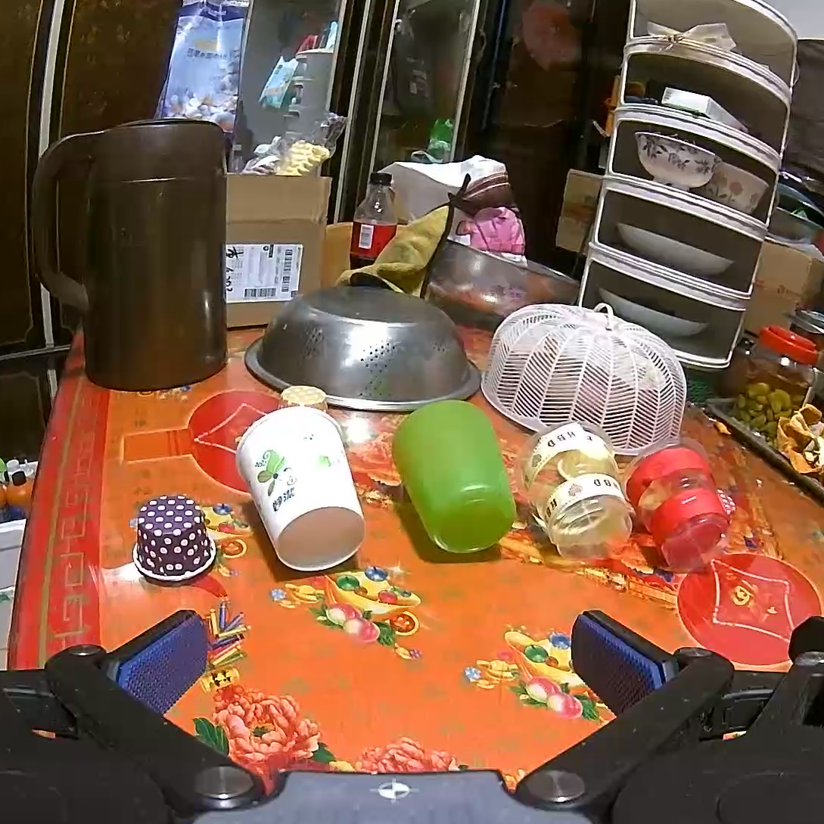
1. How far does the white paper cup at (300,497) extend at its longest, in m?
0.098 metres
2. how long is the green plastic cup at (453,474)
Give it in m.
0.097 metres
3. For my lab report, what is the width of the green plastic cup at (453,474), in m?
0.061 metres
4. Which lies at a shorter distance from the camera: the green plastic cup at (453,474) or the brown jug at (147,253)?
the green plastic cup
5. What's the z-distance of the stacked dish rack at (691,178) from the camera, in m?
0.502 metres
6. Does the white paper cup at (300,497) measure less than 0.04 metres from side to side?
no
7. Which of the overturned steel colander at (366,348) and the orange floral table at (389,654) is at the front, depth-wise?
the orange floral table
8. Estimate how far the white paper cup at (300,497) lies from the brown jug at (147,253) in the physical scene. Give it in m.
0.305 metres
